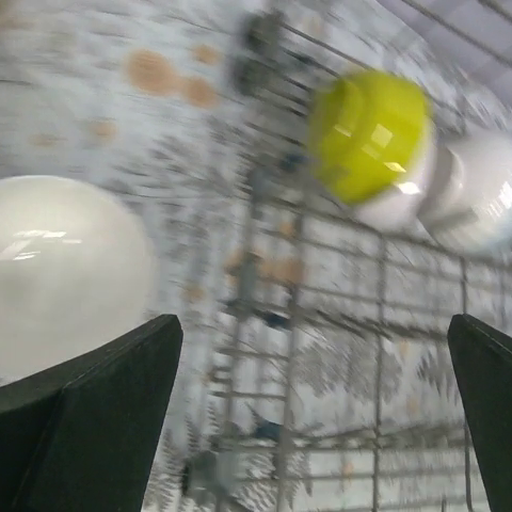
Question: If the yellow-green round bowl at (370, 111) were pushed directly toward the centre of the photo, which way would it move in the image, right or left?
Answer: left

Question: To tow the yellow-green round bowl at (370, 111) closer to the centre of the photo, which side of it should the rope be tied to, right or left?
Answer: left

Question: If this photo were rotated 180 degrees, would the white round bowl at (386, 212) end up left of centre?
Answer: yes

